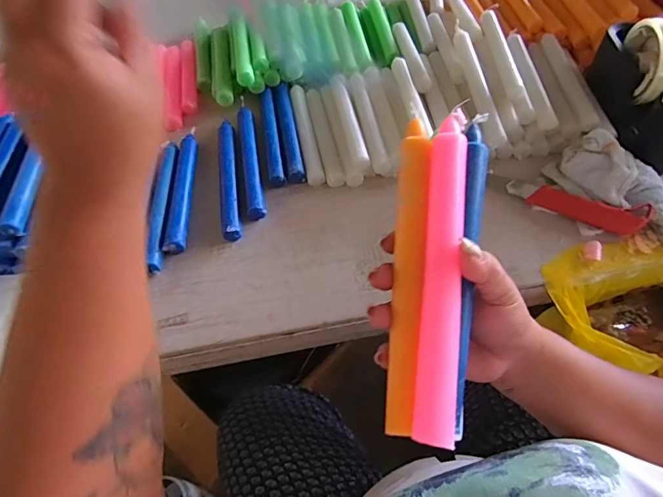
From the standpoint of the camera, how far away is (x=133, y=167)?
244 millimetres

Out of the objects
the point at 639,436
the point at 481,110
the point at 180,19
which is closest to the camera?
the point at 639,436

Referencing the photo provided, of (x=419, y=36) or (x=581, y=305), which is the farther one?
(x=419, y=36)

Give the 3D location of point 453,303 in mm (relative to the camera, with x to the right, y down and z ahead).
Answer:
(72, 33, 253)

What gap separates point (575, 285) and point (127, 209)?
0.424m

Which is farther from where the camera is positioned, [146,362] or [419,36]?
[419,36]

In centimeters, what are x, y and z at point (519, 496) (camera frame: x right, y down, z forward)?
(10.7, 14.1, 24.1)

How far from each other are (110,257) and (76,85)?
8.9 cm

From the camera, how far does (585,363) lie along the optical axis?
0.991 ft

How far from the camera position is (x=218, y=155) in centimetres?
58.2

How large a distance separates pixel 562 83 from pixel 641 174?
16.7 cm

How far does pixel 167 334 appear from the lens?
453mm

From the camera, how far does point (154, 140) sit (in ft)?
0.811

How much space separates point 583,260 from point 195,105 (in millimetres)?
559

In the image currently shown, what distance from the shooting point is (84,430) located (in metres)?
0.233

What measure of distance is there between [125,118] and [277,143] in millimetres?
362

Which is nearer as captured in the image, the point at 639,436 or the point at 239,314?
the point at 639,436

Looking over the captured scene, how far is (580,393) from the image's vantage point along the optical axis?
0.296m

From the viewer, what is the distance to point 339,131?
58.1 cm

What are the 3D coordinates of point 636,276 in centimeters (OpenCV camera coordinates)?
(32.8, 3.0, 44.6)

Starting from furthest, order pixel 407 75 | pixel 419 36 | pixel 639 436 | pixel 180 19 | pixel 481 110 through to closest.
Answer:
pixel 180 19, pixel 419 36, pixel 407 75, pixel 481 110, pixel 639 436

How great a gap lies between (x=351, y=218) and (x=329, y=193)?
0.049 meters

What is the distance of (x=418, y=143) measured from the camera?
0.289 metres
